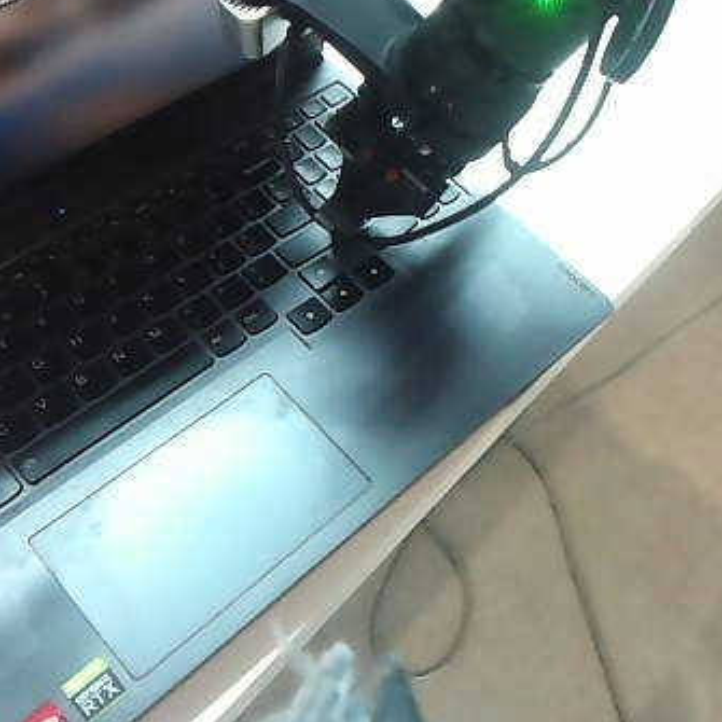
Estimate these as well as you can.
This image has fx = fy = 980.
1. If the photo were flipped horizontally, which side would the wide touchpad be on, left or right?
right
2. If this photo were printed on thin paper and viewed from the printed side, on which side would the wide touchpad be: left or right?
left
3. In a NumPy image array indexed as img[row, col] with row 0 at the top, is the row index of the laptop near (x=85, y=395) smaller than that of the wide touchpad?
yes
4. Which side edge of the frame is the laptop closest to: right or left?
left
